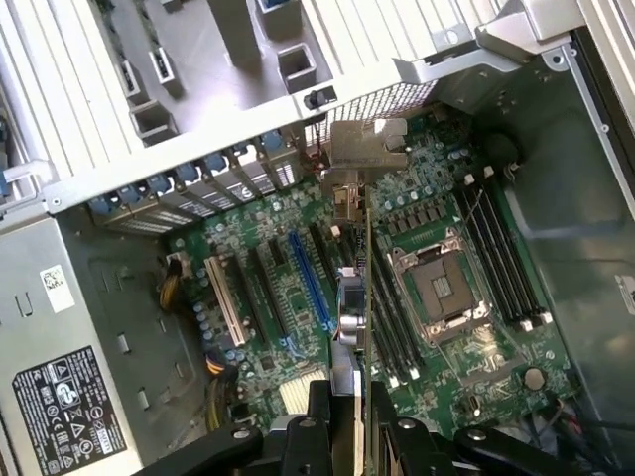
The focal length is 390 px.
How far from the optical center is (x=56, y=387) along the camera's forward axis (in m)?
0.225

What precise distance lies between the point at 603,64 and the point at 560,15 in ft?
0.130

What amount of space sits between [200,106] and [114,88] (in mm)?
97

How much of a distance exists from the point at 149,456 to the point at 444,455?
215 mm

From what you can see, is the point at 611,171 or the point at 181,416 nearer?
the point at 611,171

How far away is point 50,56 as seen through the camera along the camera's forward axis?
410mm

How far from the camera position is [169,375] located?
29.7cm

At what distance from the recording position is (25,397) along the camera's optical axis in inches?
8.82

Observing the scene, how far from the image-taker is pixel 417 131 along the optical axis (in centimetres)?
38.3

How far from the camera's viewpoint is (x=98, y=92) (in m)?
0.407

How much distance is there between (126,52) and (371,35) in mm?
255

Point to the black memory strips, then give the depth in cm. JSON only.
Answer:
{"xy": [393, 327], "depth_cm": 36.9}

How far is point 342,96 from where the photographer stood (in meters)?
0.231

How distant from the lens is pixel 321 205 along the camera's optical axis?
380 millimetres

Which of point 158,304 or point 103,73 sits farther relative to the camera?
point 103,73

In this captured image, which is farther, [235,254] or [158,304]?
[235,254]

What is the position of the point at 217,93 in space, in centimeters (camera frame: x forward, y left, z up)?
(40.2, 10.2, 15.4)

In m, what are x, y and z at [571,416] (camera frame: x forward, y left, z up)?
(0.368, -0.243, -0.165)
